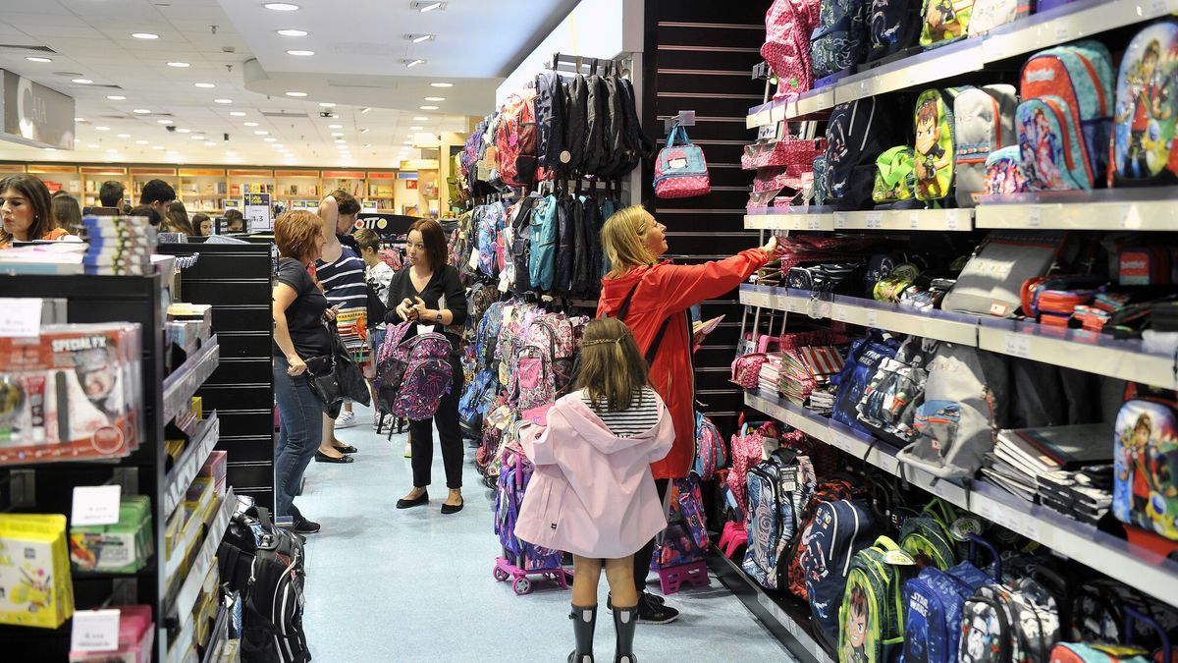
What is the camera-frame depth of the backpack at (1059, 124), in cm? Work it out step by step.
Opposite edges: (1067, 44), (1066, 190)
Real span parallel to the image plane ≈ 33.0 cm
Span in pixels = sqrt((1067 - 1066)^2 + (190 - 44)^2) = 146 px
Focal length ≈ 970 px
Depth = focal length * real span / span in pixels = 970 * 33.0 / 146 = 219.2 cm
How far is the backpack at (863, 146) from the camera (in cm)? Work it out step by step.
Opposite edges: (861, 99), (860, 209)
Real span parallel to the image plane ≈ 38.0 cm
Span in pixels = sqrt((861 - 860)^2 + (209 - 99)^2) = 110 px
Depth = focal length * real span / span in pixels = 970 * 38.0 / 110 = 335.1 cm
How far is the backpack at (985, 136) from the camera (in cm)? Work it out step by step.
Opposite edges: (973, 87), (973, 206)
Real span parallel to the image plane ≈ 32.6 cm
Span in pixels = 206 - 87 = 119 px
Depth = focal length * real span / span in pixels = 970 * 32.6 / 119 = 265.7 cm
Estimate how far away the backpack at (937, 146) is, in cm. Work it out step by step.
Opposite edges: (933, 88), (933, 203)
Real span parallel to the image plane ≈ 34.1 cm
Span in pixels = 203 - 88 = 115 px
Depth = focal length * real span / span in pixels = 970 * 34.1 / 115 = 287.6 cm
